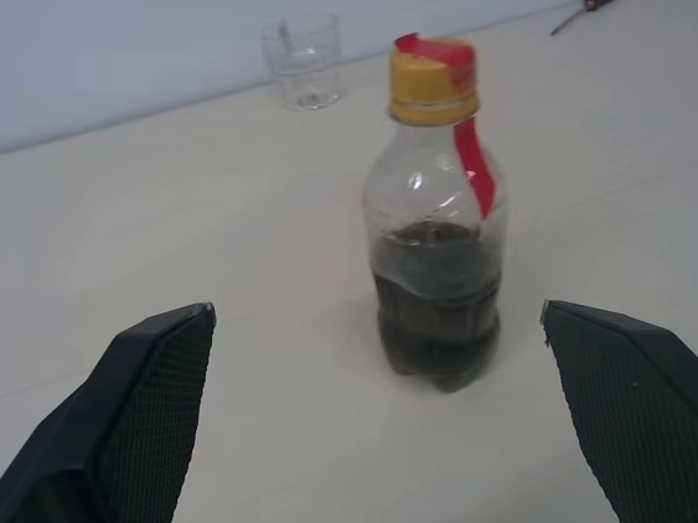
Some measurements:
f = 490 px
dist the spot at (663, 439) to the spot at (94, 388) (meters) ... 0.079
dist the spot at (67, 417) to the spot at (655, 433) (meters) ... 0.080
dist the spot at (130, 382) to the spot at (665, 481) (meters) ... 0.075
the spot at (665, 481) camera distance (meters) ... 0.067
